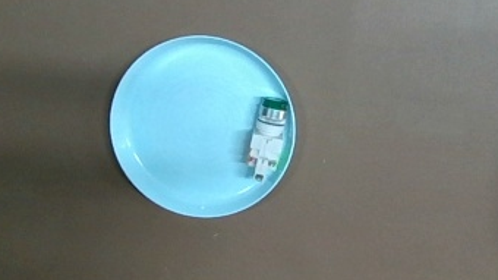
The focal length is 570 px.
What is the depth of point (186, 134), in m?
0.581
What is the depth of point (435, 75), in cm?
56.5
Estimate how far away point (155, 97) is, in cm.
57.4
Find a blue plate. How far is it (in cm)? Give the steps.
Location: (185, 103)
Edges: (110, 126), (295, 126)
Size in the image = 295 − 110 = 185 px
Physical size ≈ 18.6 cm
Distance from the camera = focal length × physical size / size in the image = 570 × 18.6 / 185 = 57.3 cm
